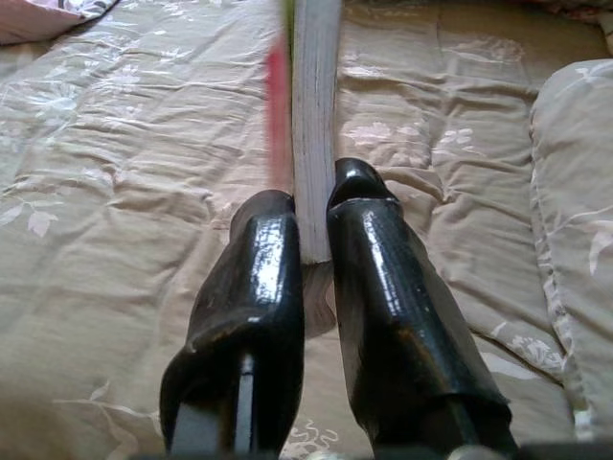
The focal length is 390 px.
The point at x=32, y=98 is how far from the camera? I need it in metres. Around 0.631 metres.
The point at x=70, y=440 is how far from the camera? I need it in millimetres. The camera is 344 millimetres from the point at x=70, y=440.
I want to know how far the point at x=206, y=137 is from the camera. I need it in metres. 0.578 metres.
